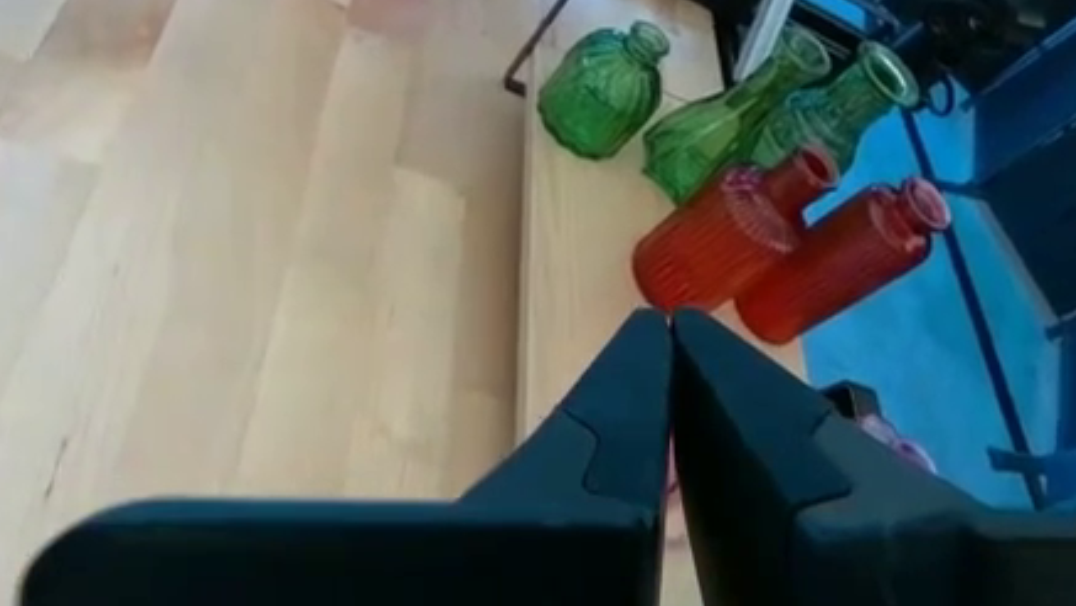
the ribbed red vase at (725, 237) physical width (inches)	2.2
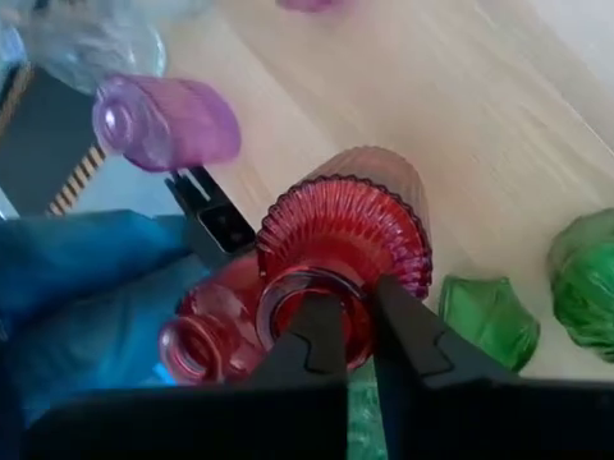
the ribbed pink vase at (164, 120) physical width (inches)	3.6
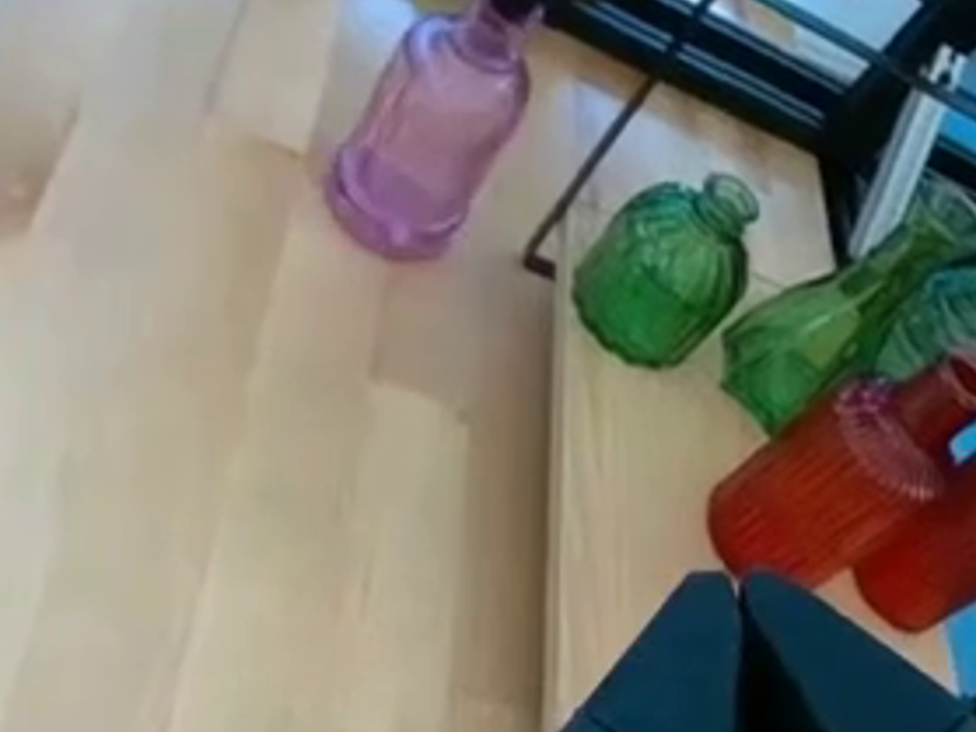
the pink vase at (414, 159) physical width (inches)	2.1
